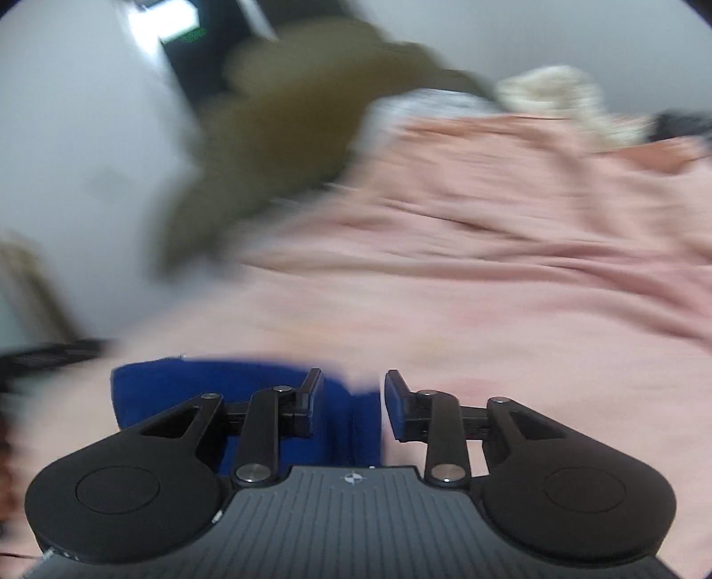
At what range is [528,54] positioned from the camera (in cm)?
129.3

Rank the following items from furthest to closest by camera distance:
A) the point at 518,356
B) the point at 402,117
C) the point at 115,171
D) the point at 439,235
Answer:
the point at 115,171 → the point at 402,117 → the point at 439,235 → the point at 518,356

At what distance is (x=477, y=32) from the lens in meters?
1.441

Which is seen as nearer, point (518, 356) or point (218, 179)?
point (518, 356)

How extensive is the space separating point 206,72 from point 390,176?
119.9cm

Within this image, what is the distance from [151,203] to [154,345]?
0.897 m

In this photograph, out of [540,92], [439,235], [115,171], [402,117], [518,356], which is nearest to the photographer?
[518,356]

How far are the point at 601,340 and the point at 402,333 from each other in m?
0.177

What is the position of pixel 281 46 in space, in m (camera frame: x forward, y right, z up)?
(1.129, -0.316, 1.116)

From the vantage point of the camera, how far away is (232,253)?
48.05 inches

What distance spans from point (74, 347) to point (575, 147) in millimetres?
1615

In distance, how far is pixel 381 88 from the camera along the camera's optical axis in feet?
4.431

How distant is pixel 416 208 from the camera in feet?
1.612

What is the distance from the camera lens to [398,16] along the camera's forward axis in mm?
1274

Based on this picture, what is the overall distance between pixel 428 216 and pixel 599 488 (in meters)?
0.450

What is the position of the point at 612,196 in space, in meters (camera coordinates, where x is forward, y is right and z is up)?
(0.260, 0.278, 0.109)

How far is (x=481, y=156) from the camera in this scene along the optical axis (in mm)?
487

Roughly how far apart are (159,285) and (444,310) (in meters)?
1.366

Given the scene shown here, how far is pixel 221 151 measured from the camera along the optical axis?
1199 mm

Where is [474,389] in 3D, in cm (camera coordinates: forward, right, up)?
(21.3, 8.4, -6.4)

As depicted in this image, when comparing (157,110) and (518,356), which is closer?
(518,356)

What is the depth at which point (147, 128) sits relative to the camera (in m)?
1.084

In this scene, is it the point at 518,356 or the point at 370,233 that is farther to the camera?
the point at 370,233
